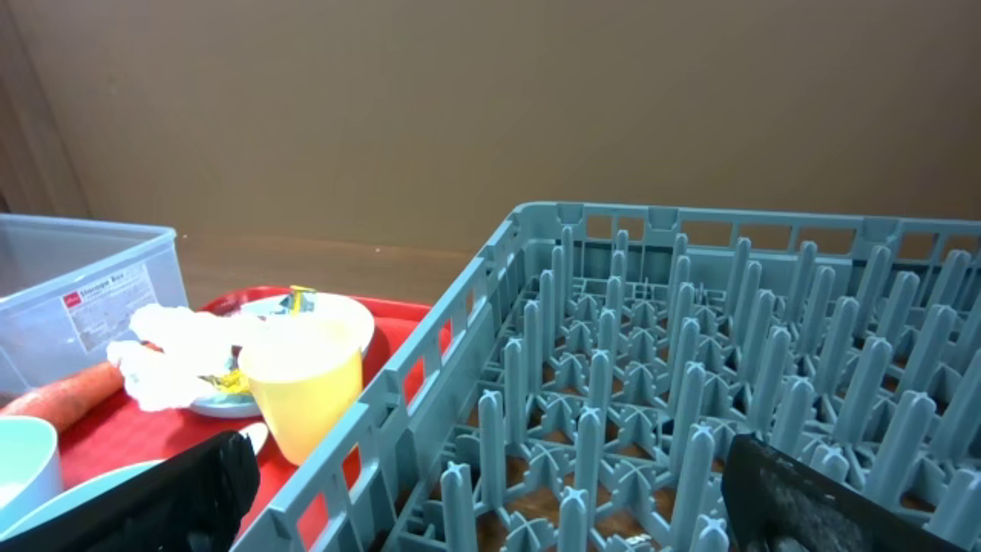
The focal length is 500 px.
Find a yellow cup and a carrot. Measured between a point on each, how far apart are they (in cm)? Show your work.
Yellow cup: at (301, 358), depth ≈ 33.8 cm
Carrot: at (59, 400), depth ≈ 36.6 cm
Gap across the image ≈ 19.5 cm
Depth gap = 36.6 − 33.8 = 2.8 cm
Straight-line distance = √(gap across the image² + depth gap²) = √(19.5² + 2.8²) = 19.7 cm
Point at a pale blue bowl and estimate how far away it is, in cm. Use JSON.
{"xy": [28, 436], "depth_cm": 31.5}
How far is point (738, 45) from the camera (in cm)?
49.0
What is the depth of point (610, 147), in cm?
56.6
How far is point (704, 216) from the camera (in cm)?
48.1
